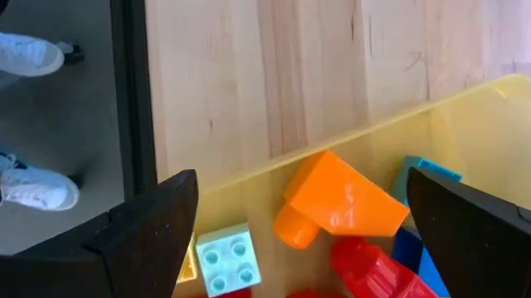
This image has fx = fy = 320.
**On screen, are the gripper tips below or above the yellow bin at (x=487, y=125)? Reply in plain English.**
In the photo, the gripper tips are below the yellow bin at (x=487, y=125).

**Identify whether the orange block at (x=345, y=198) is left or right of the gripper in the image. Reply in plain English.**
For the orange block at (x=345, y=198), it's right.

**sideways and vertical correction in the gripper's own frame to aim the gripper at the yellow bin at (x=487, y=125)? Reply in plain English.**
The sideways and vertical offset from the gripper's axis to the yellow bin at (x=487, y=125) is 5.5 in to the right and 0.8 in down.

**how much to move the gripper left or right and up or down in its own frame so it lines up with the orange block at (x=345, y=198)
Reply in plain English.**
To line the gripper up with the orange block at (x=345, y=198) in its own frame, it should move 1.0 in to the right and 1.6 in down.

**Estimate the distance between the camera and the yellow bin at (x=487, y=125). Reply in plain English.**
The camera is 9.1 in from the yellow bin at (x=487, y=125).

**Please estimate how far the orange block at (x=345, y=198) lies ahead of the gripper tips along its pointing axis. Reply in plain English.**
Around 2.3 in to go.

